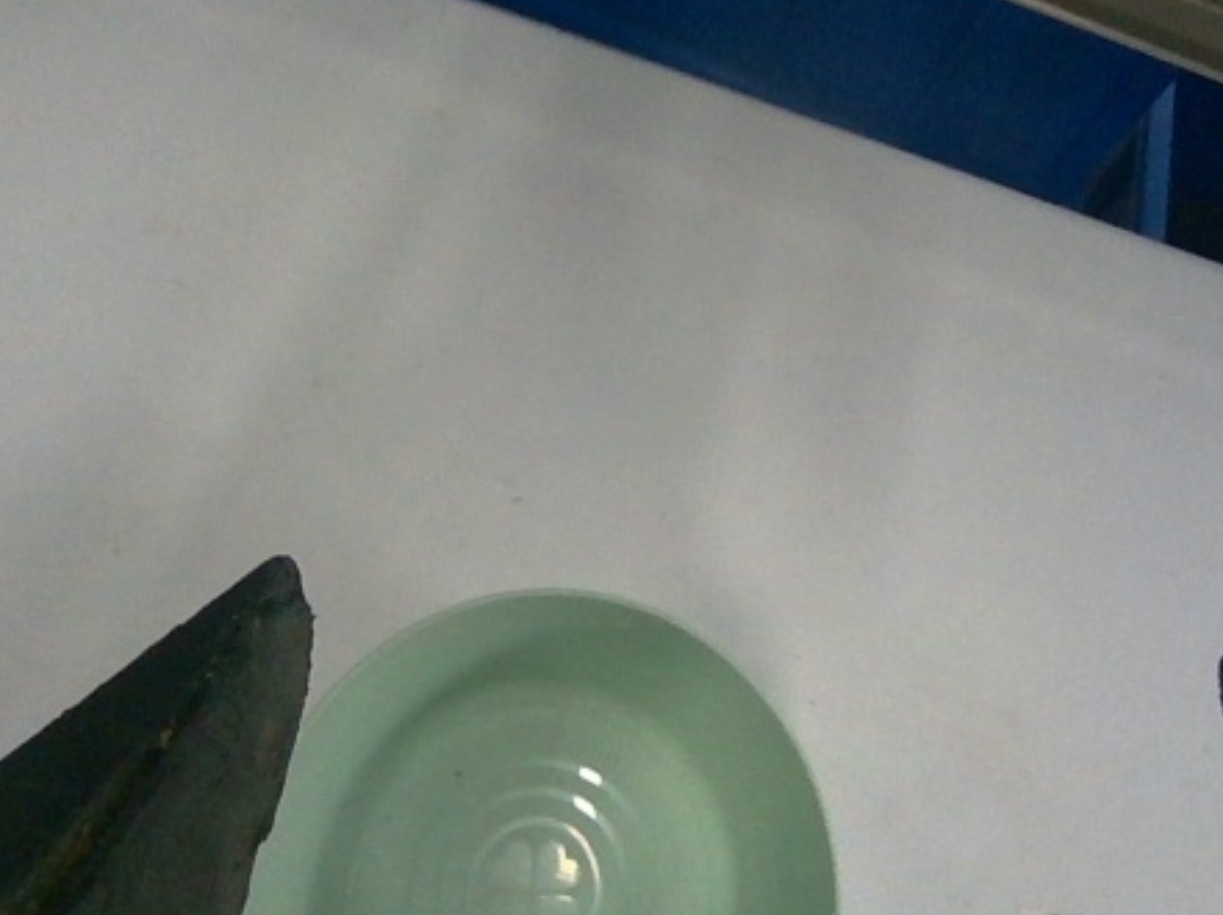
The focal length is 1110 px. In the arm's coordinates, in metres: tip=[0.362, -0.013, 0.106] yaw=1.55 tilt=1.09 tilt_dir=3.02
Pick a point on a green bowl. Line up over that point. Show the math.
Green bowl: pixel (544, 797)
Spot straight below the gripper: (561, 856)
Error right in the image ≈ -0.004 m
Error up in the image ≈ 0.012 m
Image right, in the arm's axes = (cos(yaw), sin(yaw)) = (cos(1.55), sin(1.55)) = (0.021, 1.000)
Image up, in the arm's axes = (-sin(yaw), cos(yaw)) = (-1.000, 0.021)
Move = error right × image right + error up × image up = -0.004 × (0.021, 1.000) + 0.012 × (-1.000, 0.021) = (-0.012, -0.004) m
New position = tip + move = (0.362, -0.013) + (-0.012, -0.004) = (0.350, -0.017) m
Distance to move = √((-0.012)² + (-0.004)²) = 0.013 m
Lined up already (within 0.02 m)? 0.013 < 0.02, so yes
